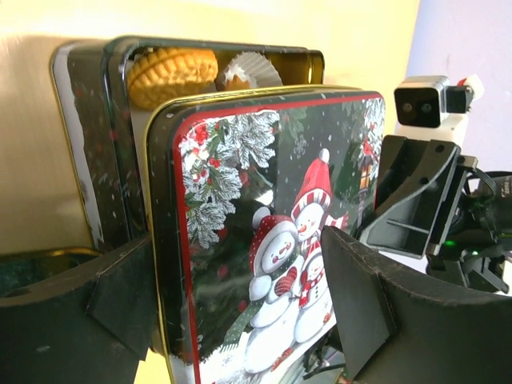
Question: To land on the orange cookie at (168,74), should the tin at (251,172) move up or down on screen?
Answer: Up

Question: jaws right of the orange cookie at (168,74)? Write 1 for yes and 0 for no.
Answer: 1

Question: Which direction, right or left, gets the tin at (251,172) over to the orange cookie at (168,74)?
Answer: Left

